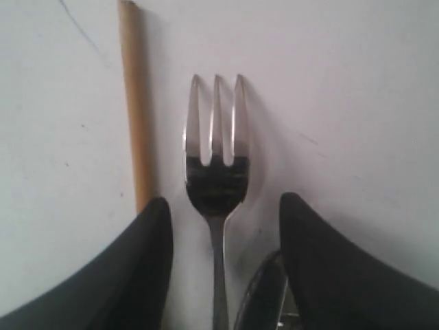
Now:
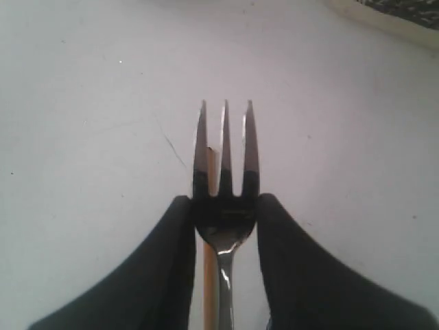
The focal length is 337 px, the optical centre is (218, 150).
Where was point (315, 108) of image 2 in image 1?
out of view
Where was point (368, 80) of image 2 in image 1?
out of view
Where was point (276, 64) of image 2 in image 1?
out of view
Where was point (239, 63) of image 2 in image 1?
out of view
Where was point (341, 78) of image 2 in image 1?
out of view
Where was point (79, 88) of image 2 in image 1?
out of view
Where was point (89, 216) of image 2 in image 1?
out of view
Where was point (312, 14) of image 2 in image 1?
out of view
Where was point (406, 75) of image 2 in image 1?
out of view
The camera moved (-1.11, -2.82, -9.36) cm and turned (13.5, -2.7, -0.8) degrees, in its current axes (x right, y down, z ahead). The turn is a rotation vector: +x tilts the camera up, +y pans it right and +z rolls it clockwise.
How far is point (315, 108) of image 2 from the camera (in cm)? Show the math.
Match in image 1: out of view, so can't triangulate
Depth by eye ~ 23.9 cm
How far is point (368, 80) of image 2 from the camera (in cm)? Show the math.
Match in image 1: out of view, so can't triangulate
Depth by eye ~ 23.9 cm
